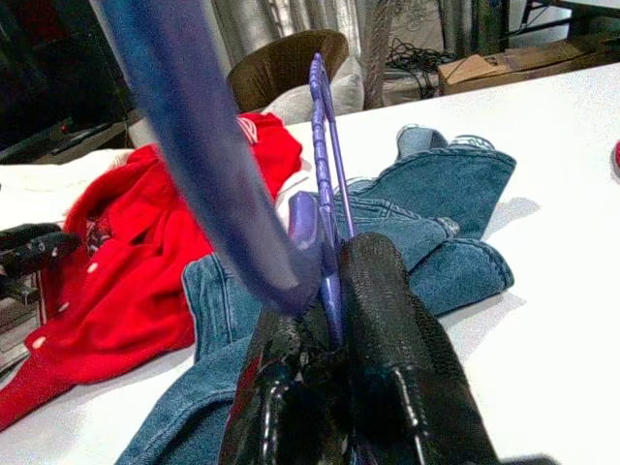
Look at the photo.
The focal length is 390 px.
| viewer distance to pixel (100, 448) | 27 cm |
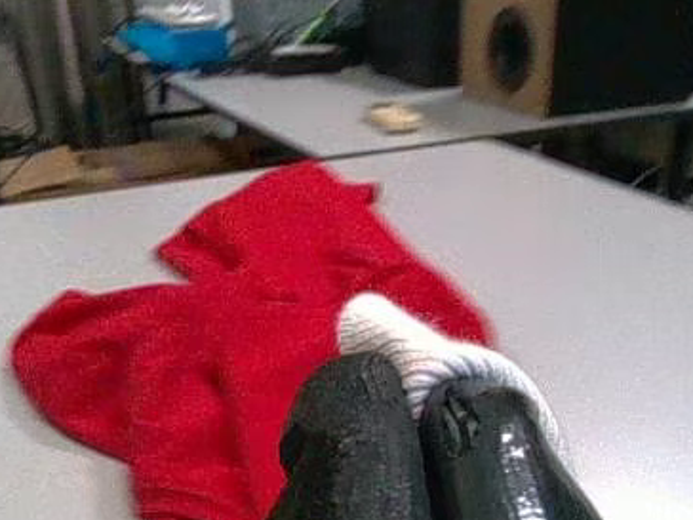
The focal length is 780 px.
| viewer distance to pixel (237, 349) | 44 cm |
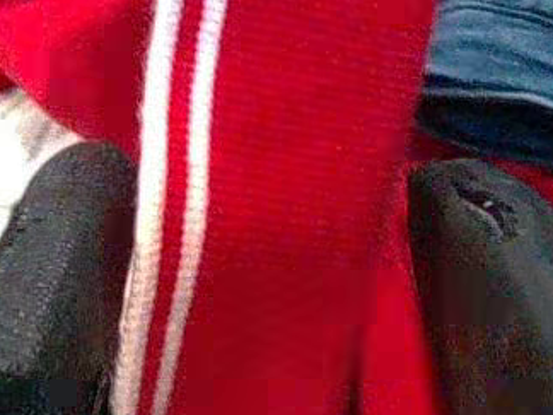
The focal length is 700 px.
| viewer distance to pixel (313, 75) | 8 cm |
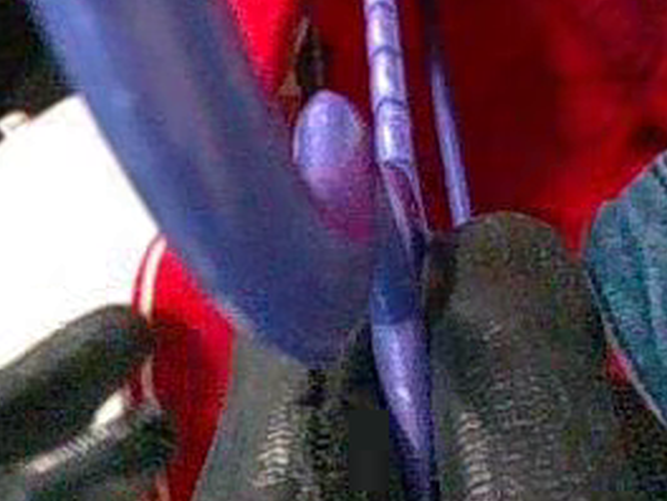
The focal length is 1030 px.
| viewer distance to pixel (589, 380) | 7 cm |
